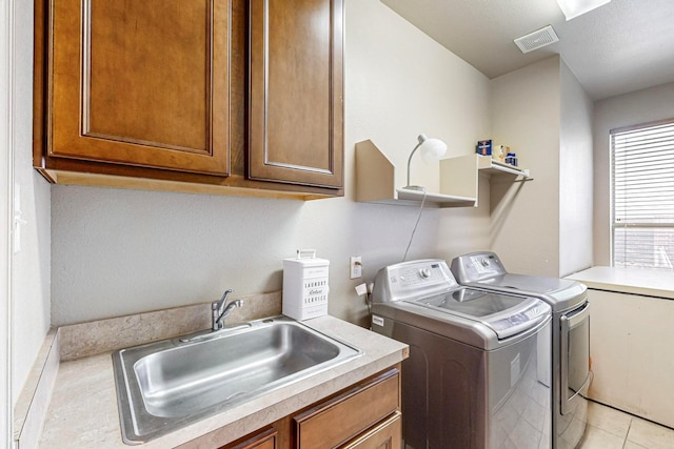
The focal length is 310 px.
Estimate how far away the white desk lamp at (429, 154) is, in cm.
169.2
